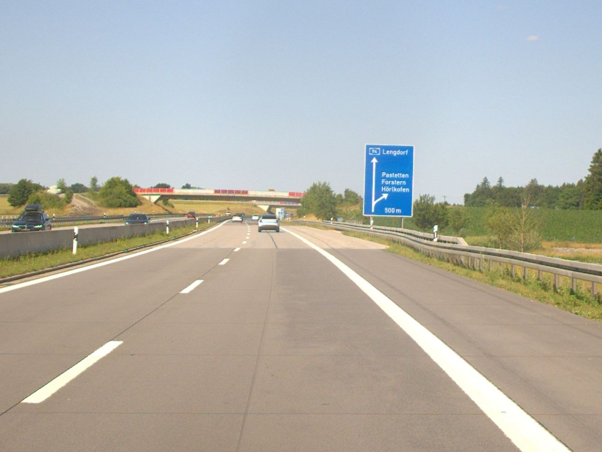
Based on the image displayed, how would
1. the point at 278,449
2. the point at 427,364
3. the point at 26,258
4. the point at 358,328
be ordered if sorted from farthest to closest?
the point at 26,258 → the point at 358,328 → the point at 427,364 → the point at 278,449

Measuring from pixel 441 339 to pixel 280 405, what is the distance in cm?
673

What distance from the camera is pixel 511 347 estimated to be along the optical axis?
703 inches

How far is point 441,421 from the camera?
11.5 m

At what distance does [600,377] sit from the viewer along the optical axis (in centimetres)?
1467

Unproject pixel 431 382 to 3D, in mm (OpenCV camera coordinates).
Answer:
(1190, 1417, 14115)

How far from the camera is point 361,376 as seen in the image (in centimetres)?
1463

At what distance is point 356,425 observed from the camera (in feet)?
36.9

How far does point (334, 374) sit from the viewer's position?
48.6 ft

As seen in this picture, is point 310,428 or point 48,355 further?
point 48,355

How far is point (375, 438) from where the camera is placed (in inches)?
418

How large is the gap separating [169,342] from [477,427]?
7.59 meters

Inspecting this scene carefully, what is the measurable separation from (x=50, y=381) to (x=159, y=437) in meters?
3.69

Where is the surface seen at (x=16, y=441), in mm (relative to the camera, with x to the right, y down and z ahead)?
(-1891, 1425, 10347)

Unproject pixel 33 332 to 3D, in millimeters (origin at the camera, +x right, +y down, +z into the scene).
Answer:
(-3364, 1324, 19562)

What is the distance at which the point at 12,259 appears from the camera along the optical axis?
128 feet

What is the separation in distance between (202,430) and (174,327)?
9.76 m

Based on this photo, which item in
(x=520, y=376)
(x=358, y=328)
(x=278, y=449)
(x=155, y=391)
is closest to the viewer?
(x=278, y=449)

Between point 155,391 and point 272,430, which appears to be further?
point 155,391

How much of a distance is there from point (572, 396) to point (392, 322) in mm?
8861

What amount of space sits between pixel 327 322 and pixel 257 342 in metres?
3.62

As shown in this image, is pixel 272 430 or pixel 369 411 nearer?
pixel 272 430

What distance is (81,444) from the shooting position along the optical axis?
10.2 metres
